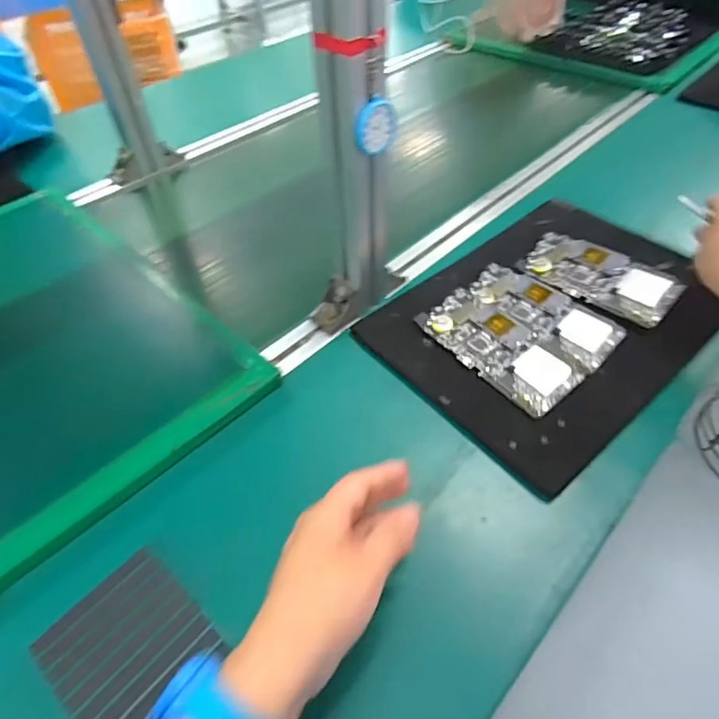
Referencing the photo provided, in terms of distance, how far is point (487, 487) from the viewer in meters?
0.401

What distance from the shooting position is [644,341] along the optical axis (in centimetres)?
47.8

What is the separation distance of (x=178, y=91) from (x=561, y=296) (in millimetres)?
2230

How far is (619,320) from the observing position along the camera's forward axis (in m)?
0.496

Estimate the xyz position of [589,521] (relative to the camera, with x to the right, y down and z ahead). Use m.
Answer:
(0.174, 0.123, 0.380)

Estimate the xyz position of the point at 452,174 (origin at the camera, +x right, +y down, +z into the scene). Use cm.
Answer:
(21.9, -43.4, 117.8)

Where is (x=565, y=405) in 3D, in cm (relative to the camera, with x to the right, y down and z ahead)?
(18.1, 4.0, 44.0)

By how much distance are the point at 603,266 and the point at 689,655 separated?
2.853ft

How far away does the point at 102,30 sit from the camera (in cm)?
59.2

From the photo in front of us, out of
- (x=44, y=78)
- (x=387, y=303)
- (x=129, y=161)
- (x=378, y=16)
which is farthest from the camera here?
(x=44, y=78)

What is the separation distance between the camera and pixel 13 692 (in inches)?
14.64

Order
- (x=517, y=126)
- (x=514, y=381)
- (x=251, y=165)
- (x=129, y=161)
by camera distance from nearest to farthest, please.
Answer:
(x=514, y=381) < (x=129, y=161) < (x=251, y=165) < (x=517, y=126)

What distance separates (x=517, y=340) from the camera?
18.95 inches

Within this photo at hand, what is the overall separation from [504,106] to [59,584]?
1.102 m

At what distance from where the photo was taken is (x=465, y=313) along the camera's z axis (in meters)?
0.504

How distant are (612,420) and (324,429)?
0.249 m

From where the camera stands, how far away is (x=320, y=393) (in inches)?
18.41

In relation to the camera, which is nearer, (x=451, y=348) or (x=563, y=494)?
(x=563, y=494)

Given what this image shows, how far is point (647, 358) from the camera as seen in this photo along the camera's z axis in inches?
18.56

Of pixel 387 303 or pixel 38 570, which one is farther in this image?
pixel 387 303

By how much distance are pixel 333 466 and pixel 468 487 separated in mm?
111

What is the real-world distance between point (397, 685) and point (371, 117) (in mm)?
402

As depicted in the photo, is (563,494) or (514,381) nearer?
(563,494)
